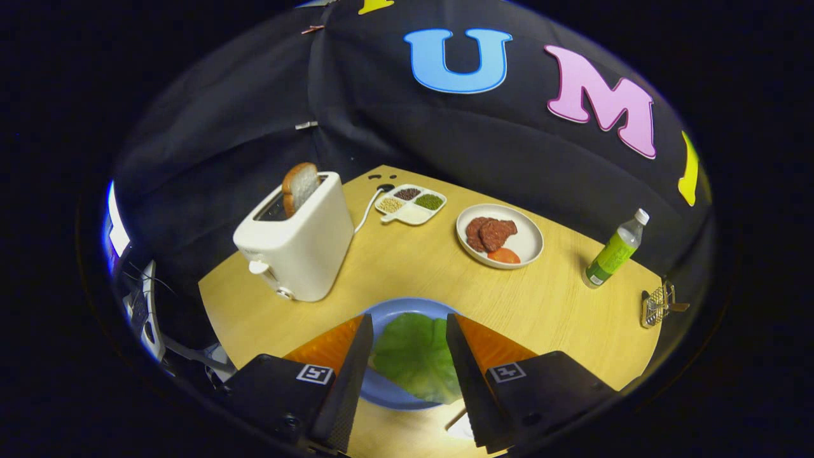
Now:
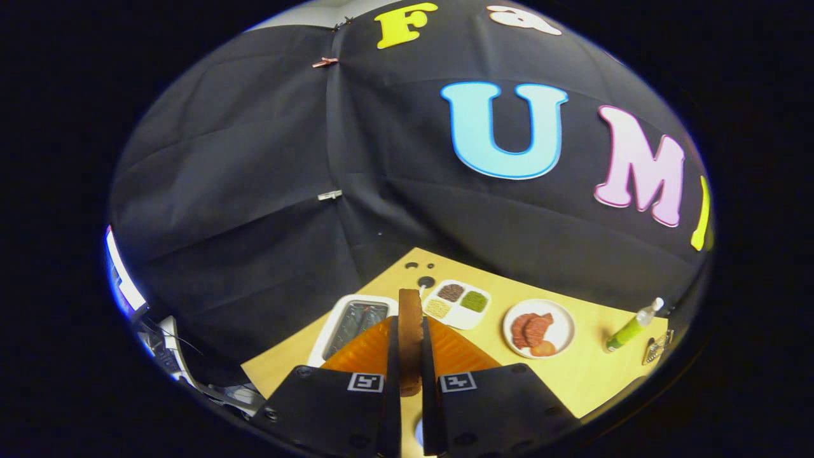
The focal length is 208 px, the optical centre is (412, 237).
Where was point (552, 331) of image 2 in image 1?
[514, 240]
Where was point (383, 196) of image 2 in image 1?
[355, 123]
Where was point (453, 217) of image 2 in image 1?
[415, 134]
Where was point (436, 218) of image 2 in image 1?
[400, 137]
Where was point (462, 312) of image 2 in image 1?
[414, 208]
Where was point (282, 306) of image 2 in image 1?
hidden
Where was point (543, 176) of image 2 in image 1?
[492, 91]
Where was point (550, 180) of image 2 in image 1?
[501, 96]
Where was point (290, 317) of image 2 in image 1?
hidden
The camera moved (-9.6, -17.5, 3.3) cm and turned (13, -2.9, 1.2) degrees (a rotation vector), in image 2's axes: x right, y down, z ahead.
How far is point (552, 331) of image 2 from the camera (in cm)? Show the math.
In image 1: (514, 240)
Lens distortion: too large to triangulate
Depth ≈ 38.0 cm
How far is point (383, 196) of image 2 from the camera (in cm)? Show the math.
In image 1: (355, 123)
Lens distortion: too large to triangulate
Depth ≈ 81.5 cm
